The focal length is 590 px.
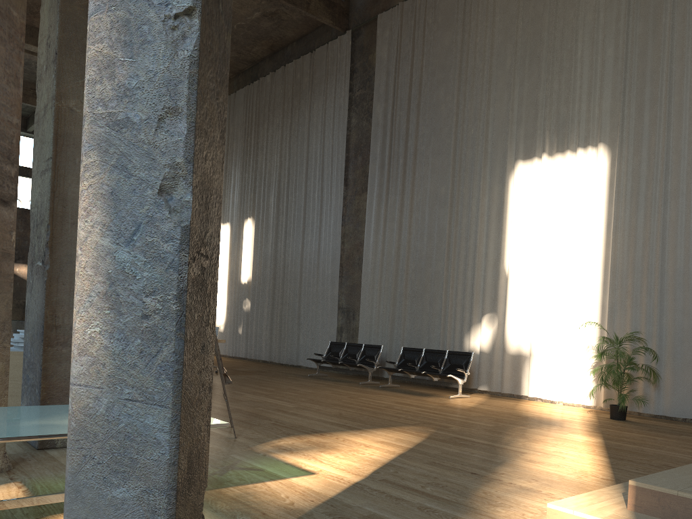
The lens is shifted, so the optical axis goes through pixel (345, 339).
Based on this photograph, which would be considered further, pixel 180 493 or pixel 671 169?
pixel 671 169

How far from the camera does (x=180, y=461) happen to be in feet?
5.53

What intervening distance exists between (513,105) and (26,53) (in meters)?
14.8

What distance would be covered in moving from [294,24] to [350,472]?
15.2 meters

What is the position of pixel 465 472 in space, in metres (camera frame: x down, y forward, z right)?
(1.07, 4.78, 0.97)

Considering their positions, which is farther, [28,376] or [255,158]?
[255,158]

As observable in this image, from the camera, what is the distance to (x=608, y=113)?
9.83m

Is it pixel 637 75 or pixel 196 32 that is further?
pixel 637 75

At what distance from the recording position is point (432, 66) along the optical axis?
1283 centimetres

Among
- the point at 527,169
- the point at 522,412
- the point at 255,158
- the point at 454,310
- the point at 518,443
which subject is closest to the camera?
the point at 518,443

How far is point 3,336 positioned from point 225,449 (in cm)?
196

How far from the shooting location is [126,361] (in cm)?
165

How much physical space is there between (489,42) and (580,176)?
3647mm

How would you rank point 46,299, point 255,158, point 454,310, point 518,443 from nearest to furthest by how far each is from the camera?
point 46,299 → point 518,443 → point 454,310 → point 255,158

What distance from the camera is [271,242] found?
1743cm

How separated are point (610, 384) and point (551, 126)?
470 centimetres

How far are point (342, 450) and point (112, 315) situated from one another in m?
3.94

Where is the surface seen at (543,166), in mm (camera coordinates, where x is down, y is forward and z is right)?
(-3097, 10616, 3533)

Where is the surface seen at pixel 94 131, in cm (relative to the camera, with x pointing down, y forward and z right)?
(-58, 166, -70)

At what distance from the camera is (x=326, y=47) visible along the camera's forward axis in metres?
15.7

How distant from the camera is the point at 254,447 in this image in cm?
533

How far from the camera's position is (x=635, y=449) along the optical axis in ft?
20.6

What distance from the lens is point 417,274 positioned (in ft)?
42.5
